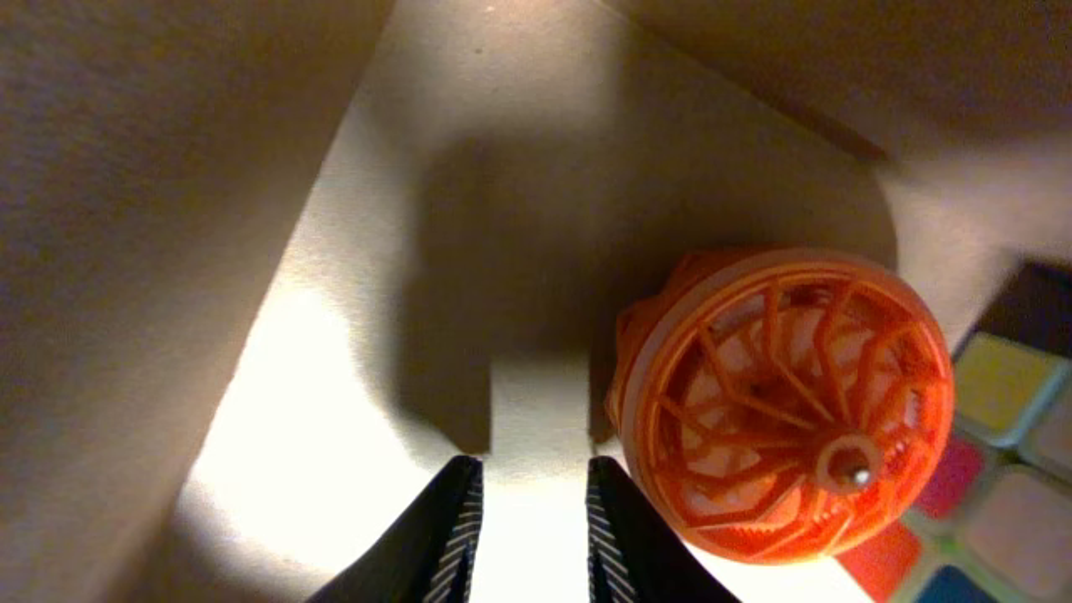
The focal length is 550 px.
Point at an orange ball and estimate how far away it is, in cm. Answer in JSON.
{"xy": [779, 402], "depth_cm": 8.3}
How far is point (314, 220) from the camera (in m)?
0.089
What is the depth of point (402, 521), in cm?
6.8
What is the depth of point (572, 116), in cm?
9.3
